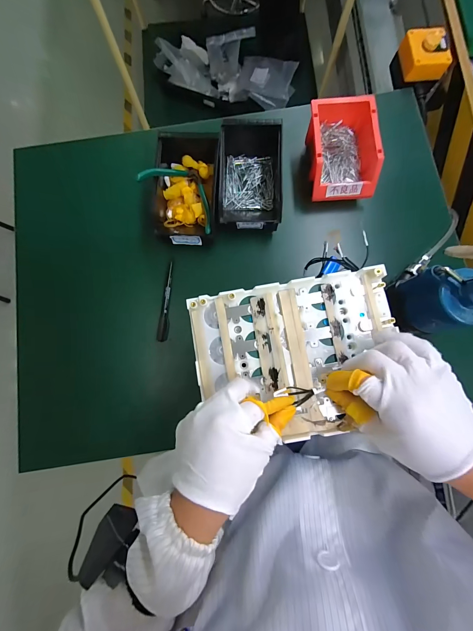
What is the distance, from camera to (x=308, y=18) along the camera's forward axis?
1512mm

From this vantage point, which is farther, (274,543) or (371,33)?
(371,33)

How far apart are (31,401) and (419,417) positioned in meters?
0.596

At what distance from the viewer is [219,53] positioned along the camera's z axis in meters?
1.177

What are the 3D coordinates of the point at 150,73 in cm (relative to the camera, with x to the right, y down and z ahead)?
(-41.2, -115.4, 130.1)

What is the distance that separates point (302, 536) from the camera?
0.277m

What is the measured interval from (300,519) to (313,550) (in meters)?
0.029

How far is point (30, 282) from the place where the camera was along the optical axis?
535 millimetres

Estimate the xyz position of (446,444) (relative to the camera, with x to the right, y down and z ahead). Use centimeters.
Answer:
(17.4, 10.7, 22.6)

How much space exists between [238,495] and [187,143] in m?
0.525

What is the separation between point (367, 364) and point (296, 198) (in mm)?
377

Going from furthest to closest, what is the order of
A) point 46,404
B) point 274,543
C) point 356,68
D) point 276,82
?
point 276,82, point 356,68, point 46,404, point 274,543

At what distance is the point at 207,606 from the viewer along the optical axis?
0.857 ft

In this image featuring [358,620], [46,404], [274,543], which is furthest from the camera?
[46,404]

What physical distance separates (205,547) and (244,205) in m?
0.490

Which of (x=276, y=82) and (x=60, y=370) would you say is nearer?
(x=60, y=370)

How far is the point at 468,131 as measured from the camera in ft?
1.717

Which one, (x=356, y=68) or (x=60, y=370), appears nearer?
(x=60, y=370)

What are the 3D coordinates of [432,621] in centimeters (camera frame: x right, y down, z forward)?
(14.5, 22.6, 20.2)

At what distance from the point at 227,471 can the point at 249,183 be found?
1.568ft

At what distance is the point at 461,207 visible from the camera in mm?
545

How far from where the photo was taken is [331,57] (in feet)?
3.726

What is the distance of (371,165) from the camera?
467mm
